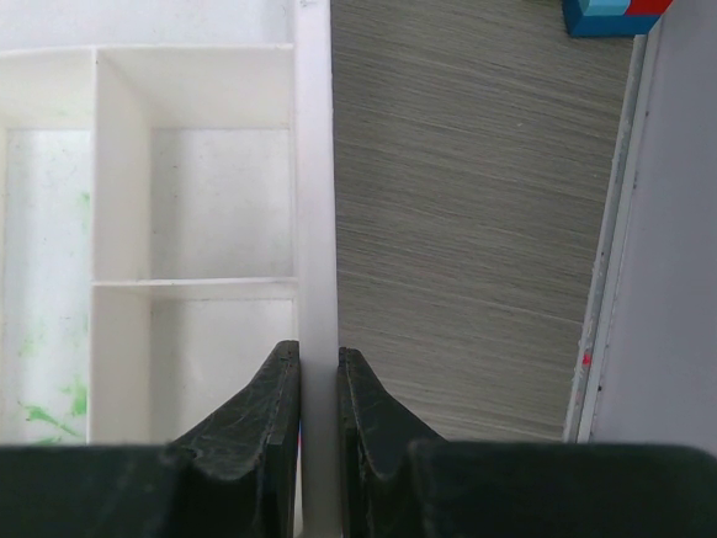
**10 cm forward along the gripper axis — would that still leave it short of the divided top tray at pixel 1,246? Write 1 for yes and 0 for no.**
0

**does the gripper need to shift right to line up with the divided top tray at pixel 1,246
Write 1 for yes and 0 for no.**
0

